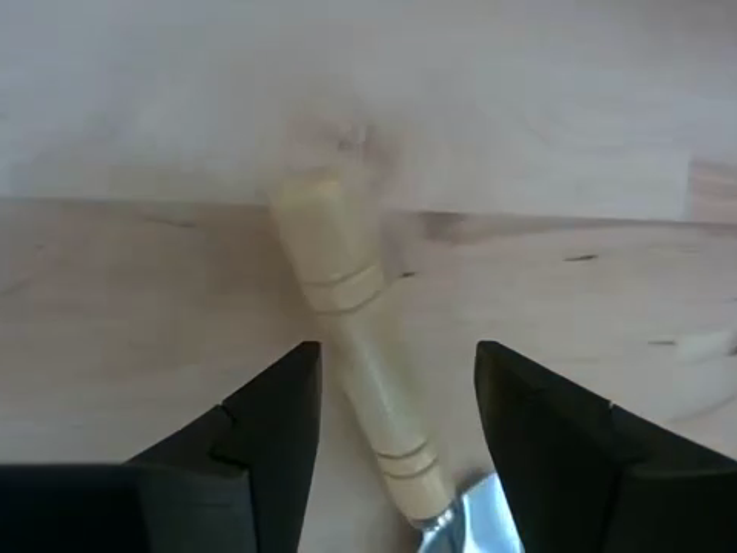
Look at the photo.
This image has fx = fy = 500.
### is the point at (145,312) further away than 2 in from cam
Yes.

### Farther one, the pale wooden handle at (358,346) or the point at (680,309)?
The point at (680,309) is farther.

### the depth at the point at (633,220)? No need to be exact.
Depth: 17 cm.

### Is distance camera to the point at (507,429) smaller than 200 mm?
Yes.

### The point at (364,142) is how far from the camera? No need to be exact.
Close to 12 cm.

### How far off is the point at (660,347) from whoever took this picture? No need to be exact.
It's roughly 19 cm from the lens.

